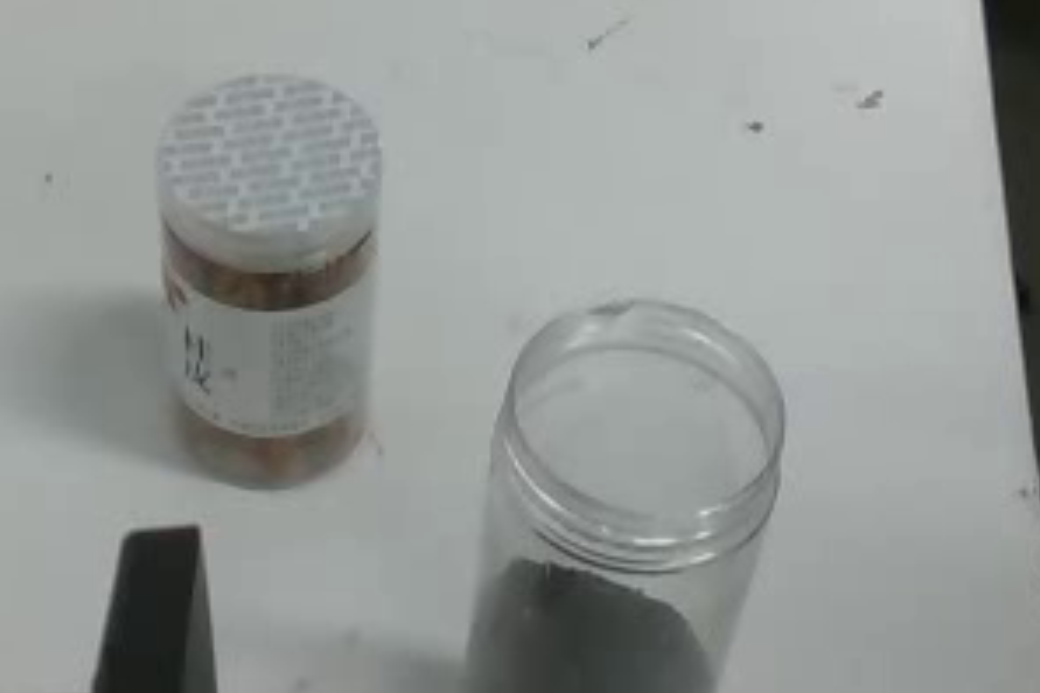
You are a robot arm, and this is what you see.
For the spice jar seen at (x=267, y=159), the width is 5.9 centimeters.
